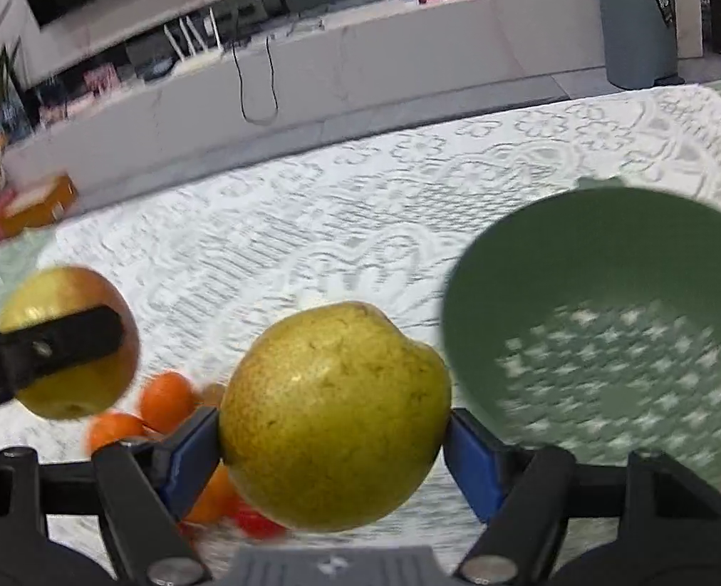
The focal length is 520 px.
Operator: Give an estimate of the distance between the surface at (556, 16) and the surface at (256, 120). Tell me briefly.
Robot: approx 1.09 m
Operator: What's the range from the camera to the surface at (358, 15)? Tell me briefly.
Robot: I'd say 1.62 m.
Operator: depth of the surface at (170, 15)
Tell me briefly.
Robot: Around 1.75 m.
